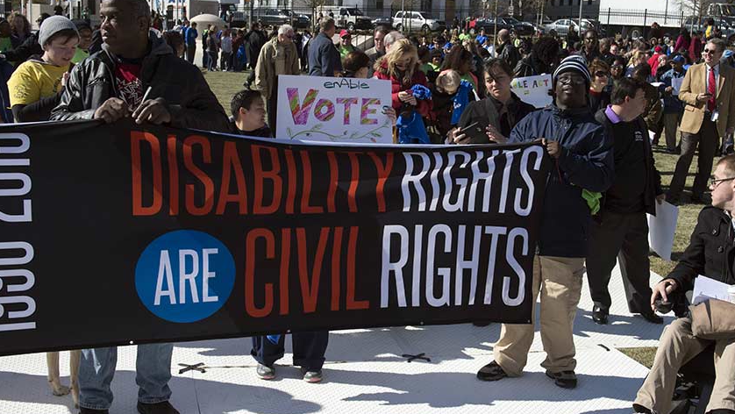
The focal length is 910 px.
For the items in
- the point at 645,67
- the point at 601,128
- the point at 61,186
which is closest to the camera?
the point at 61,186

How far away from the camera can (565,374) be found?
5793mm

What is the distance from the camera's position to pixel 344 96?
297 inches

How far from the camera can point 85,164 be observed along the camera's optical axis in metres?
4.38

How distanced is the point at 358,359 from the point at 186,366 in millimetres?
1138

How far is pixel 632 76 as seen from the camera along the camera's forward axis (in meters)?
7.32

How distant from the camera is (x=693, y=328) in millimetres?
4490

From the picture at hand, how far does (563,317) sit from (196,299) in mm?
2348

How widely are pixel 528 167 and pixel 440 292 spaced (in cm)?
87

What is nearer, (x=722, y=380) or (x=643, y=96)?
(x=722, y=380)

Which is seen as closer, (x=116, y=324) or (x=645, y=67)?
(x=116, y=324)

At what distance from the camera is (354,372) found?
19.5 ft

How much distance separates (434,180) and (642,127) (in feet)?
9.20

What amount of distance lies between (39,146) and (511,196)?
2.47 metres

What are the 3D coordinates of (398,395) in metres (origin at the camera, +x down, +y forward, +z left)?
(1.17, 5.61, -0.19)

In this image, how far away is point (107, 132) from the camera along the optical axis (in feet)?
14.4

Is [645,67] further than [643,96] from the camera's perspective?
Yes

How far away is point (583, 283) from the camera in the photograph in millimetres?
8407

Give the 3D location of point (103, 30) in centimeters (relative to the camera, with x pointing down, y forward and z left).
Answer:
(-93, 485, 138)

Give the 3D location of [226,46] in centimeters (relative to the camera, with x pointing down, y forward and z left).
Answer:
(-600, 3437, 526)

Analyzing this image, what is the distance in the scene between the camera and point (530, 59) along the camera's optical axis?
1279 centimetres

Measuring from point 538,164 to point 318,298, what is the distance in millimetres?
1459

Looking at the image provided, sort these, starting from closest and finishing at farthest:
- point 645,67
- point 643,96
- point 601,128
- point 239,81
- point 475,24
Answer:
point 601,128 → point 643,96 → point 645,67 → point 239,81 → point 475,24
